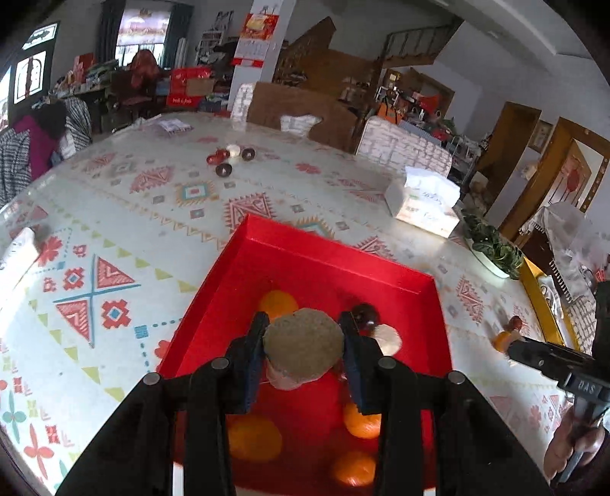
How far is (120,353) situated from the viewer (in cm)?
13.5

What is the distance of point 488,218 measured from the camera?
2.460 m

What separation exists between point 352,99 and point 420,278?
11.044 feet

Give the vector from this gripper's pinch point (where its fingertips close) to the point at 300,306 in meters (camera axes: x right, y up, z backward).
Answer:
(-0.003, -0.012, -0.088)

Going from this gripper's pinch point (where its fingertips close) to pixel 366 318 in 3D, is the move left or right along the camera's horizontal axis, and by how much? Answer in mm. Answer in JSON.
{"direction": "right", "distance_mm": 58}

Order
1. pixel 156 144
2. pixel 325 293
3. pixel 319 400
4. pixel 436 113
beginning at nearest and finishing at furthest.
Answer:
1. pixel 319 400
2. pixel 325 293
3. pixel 156 144
4. pixel 436 113

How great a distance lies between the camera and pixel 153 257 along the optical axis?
21.1cm

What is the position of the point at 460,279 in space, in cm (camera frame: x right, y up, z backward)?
(26.9, -3.9, -33.7)

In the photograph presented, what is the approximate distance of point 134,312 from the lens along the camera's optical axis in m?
0.165

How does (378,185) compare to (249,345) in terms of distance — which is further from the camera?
(378,185)

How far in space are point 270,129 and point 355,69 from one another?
11.981ft

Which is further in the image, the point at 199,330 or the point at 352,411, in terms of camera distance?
the point at 199,330

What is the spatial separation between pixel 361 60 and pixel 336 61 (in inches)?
18.16

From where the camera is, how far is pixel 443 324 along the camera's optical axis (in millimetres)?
208

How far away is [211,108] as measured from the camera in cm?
196.6

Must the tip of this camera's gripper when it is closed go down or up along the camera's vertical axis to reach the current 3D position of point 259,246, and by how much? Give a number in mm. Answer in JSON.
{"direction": "up", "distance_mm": 46}

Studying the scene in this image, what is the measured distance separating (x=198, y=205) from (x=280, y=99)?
0.673 meters

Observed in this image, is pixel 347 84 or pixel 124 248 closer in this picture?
pixel 124 248

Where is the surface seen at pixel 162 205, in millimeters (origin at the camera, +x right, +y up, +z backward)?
(-191, 69, -269)

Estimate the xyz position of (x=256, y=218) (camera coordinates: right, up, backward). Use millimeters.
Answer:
(-52, 41, -247)

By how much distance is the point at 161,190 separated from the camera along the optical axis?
0.291 meters

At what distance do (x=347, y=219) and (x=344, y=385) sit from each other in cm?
25.0

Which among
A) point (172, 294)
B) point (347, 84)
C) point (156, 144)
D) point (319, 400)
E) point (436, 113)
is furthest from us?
point (347, 84)

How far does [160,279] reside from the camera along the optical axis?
0.644 ft

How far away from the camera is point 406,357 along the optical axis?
20.5 centimetres

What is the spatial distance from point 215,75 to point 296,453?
296.3 centimetres

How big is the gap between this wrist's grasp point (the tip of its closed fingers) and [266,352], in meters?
0.038
